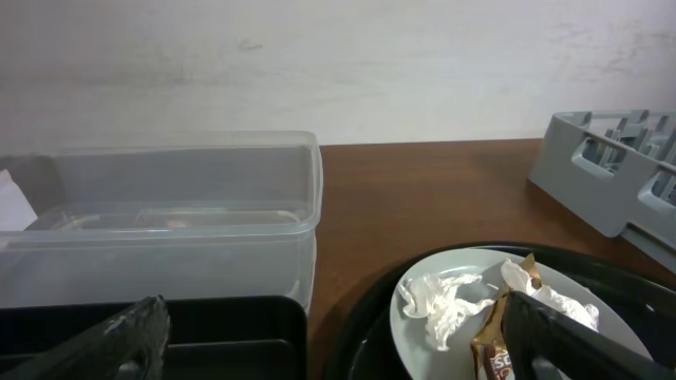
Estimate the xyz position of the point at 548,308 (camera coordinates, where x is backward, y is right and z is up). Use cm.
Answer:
(-7.9, 4.9, -2.8)

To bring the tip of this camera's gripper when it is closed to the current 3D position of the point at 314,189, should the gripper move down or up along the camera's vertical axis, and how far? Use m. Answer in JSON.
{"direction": "up", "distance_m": 0.035}

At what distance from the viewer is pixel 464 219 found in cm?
43.8

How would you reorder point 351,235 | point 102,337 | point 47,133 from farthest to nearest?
point 47,133, point 351,235, point 102,337

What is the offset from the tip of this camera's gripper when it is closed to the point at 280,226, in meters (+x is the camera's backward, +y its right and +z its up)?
(-0.154, -0.041, 0.008)

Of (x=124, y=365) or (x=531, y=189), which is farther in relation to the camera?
(x=531, y=189)

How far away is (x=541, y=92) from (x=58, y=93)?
823mm

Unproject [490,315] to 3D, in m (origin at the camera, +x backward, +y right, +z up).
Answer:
(-0.286, 0.128, -0.104)

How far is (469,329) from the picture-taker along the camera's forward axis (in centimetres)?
28.5

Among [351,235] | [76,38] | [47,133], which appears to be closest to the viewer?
[351,235]

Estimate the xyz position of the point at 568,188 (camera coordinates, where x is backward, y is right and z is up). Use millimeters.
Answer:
(-458, 310, 3)

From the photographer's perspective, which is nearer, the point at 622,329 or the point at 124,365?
the point at 124,365

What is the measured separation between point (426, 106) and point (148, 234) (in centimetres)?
51.3

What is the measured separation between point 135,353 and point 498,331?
0.264 meters

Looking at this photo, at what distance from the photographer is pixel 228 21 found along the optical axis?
1.684ft

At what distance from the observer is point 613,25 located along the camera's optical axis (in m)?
0.592

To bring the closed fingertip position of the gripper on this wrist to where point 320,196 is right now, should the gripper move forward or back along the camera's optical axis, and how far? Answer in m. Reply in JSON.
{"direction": "forward", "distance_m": 0.179}

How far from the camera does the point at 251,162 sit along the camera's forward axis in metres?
0.404

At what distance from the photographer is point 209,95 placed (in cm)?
56.2

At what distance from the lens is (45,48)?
0.497 metres

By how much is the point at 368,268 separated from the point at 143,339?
0.940 ft

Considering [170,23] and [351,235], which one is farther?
[170,23]

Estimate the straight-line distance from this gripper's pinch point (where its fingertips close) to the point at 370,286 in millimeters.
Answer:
246

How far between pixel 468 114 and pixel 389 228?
1.122ft

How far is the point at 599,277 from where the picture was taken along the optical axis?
13.08 inches

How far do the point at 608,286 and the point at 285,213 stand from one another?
0.350 m

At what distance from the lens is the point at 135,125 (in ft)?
1.869
